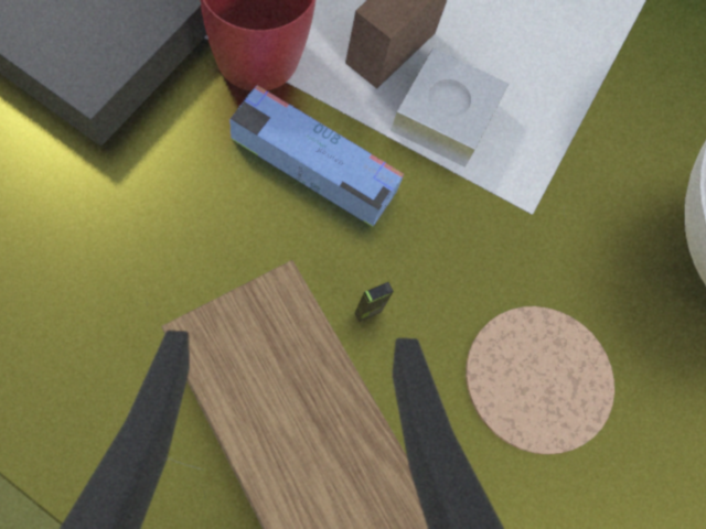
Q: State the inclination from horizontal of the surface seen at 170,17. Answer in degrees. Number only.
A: 0
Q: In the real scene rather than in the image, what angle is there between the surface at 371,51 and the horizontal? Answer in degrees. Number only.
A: 90
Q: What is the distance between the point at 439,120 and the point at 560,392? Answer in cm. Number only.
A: 21
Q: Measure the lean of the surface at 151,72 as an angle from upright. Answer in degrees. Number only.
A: 0
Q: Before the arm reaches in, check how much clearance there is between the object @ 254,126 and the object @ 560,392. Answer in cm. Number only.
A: 11
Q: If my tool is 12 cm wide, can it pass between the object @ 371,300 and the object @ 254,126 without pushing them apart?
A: Nope
